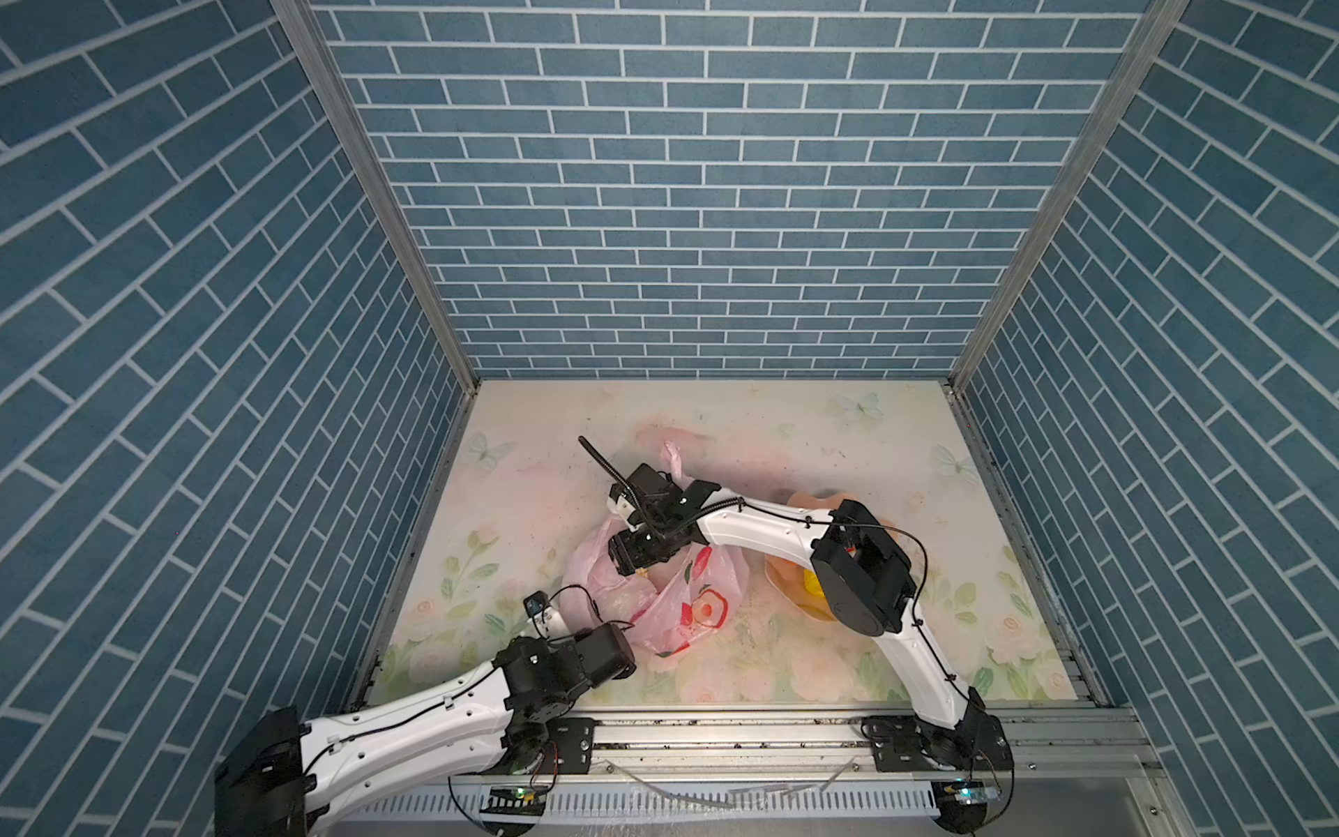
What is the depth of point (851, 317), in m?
1.138
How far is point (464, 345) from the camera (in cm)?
118.9
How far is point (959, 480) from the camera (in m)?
1.069
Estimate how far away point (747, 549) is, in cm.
64.2
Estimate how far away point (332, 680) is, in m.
0.801
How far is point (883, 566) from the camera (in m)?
0.579
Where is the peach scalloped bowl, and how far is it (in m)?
(788, 578), 0.890 m
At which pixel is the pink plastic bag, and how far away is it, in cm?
(684, 602), 76.3 cm
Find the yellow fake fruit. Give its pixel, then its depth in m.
(812, 576), 0.545 m
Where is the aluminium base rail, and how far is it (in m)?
(741, 767), 0.745 m
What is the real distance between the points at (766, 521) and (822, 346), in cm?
68.7
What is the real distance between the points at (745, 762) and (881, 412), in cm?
76.8
